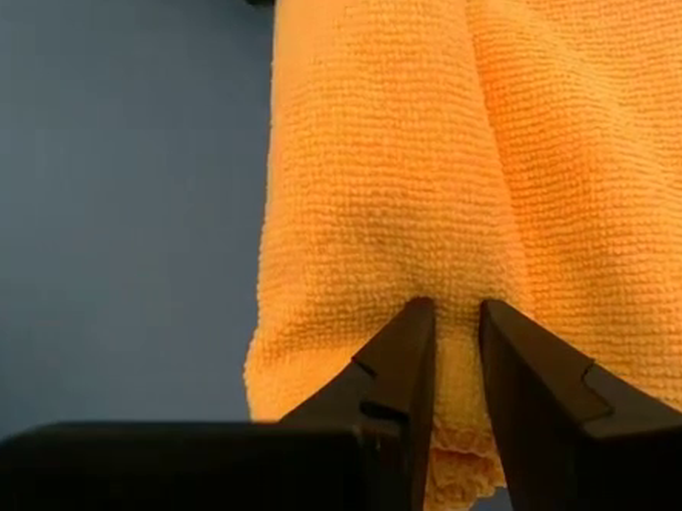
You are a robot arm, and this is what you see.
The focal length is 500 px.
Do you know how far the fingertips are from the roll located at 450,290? Distance is 0.9cm.
